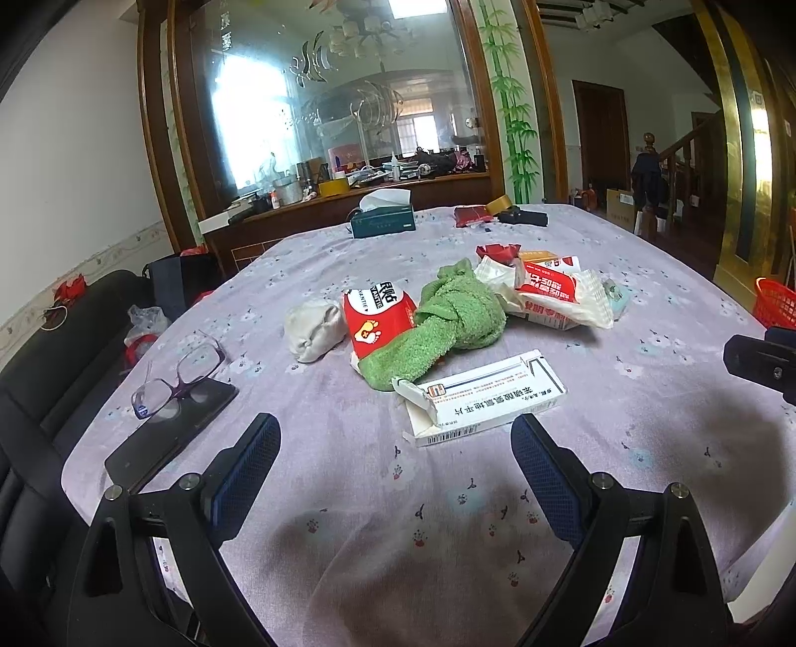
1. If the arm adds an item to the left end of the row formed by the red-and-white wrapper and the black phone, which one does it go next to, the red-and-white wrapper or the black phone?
the black phone
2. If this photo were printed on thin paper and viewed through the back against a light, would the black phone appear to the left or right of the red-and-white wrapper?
right
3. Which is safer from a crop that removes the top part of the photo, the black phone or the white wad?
the black phone
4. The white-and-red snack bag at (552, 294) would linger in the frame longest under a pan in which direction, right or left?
right
